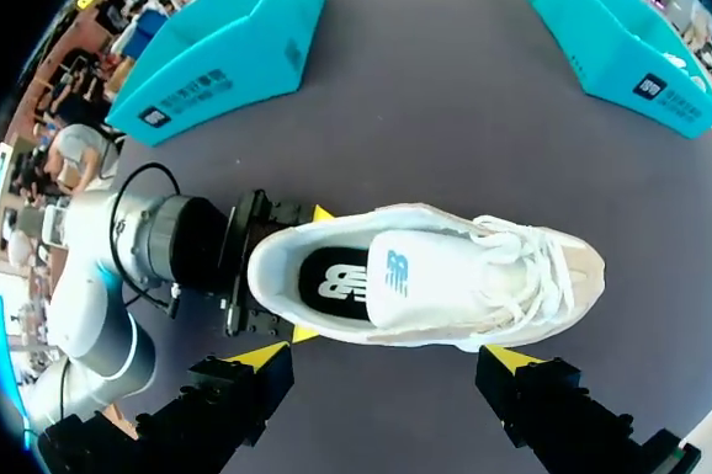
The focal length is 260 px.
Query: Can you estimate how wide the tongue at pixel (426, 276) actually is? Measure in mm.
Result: Around 56 millimeters
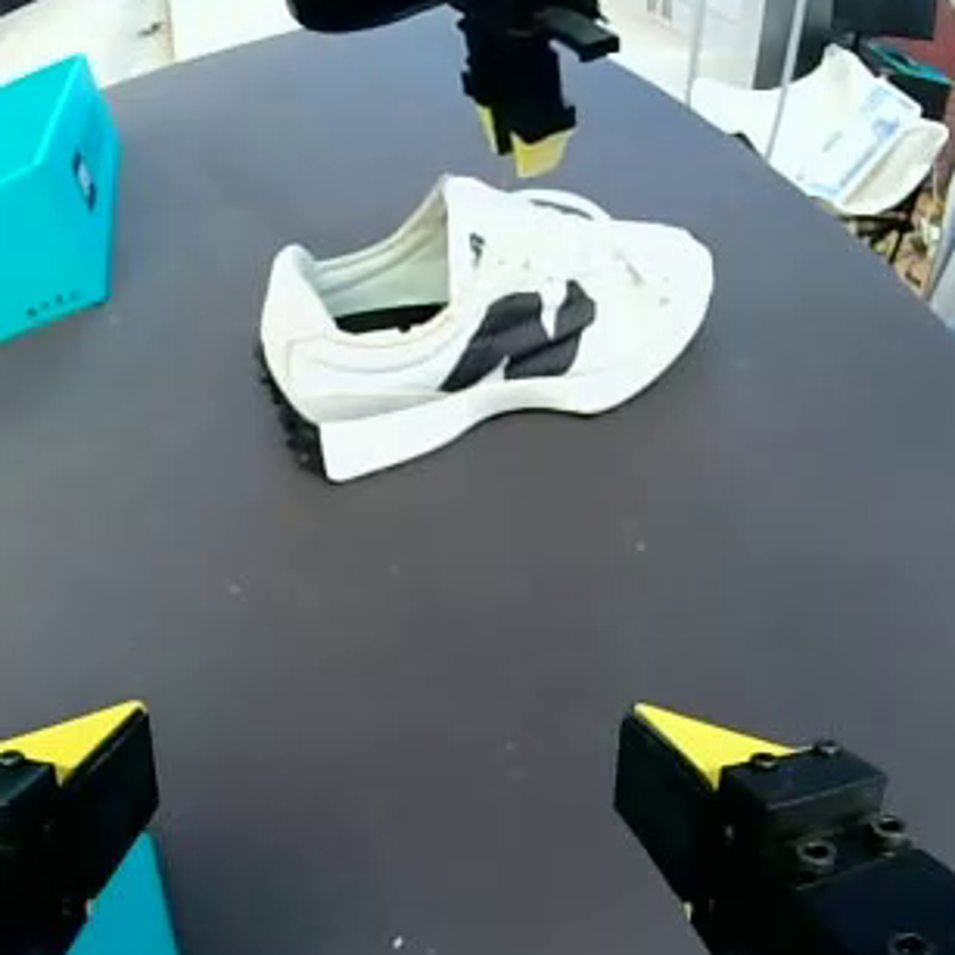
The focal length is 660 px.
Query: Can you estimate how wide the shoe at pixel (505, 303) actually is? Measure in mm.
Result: Around 134 millimeters
